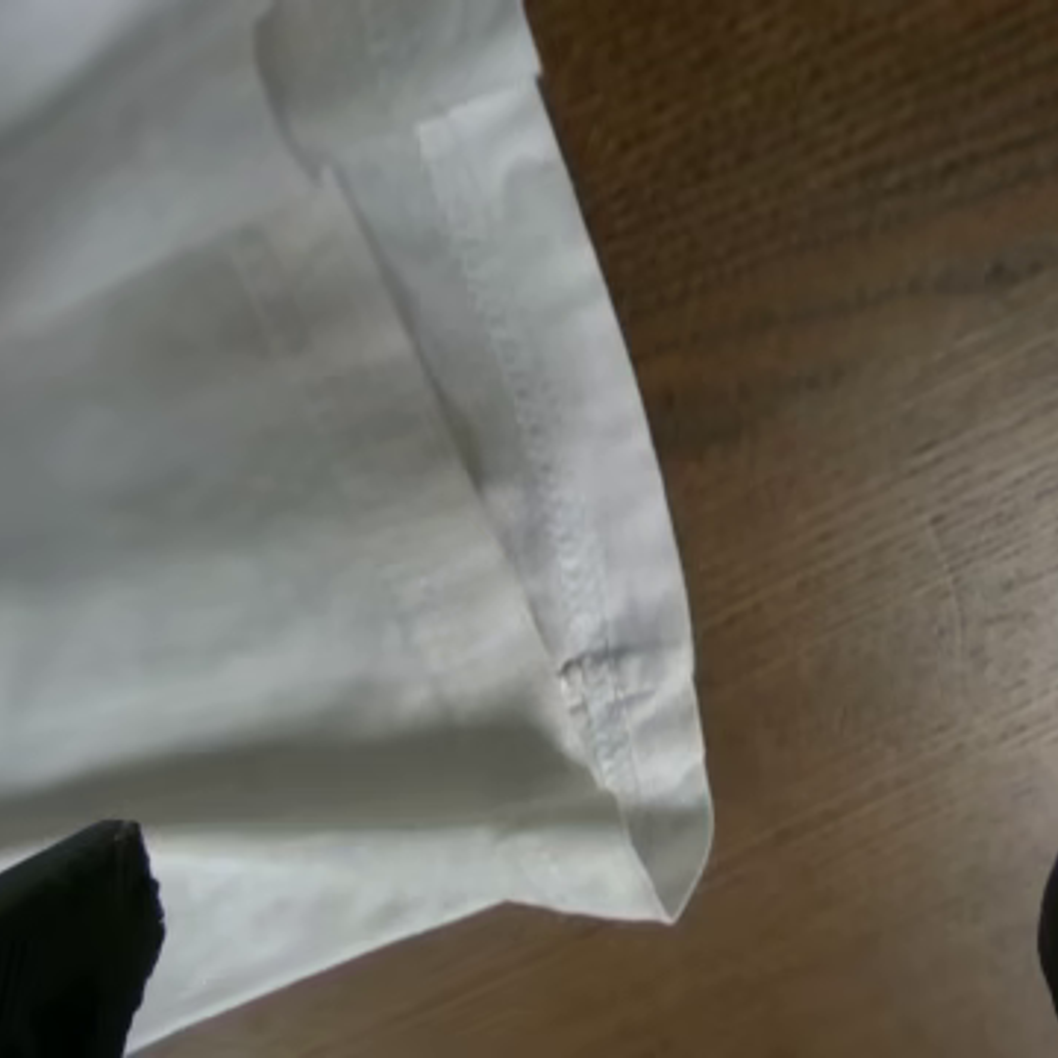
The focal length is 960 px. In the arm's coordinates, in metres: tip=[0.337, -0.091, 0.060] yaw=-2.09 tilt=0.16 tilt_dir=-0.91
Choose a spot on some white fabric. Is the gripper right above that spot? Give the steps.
White fabric: pixel (174, 539)
Going straight down, the gripper lands at: (575, 616)
Gap right in the image ≈ -0.066 m
Gap up in the image ≈ 0.014 m
Image right, in the arm's axes = (cos(yaw), sin(yaw)) = (cos(-2.09), sin(-2.09)) = (-0.496, -0.868)
Image up, in the arm's axes = (-sin(yaw), cos(yaw)) = (0.868, -0.496)
Move = gap right · image right + gap up · image up = -0.066 · (-0.496, -0.868) + 0.014 · (0.868, -0.496) = (0.045, 0.050) m
New position = tip + move = (0.337, -0.091) + (0.045, 0.050) = (0.382, -0.041) m
Distance to move = √(0.045² + 0.050²) = 0.067 m
Lined up (within 0.02 m)? 0.067 ≥ 0.02, so no
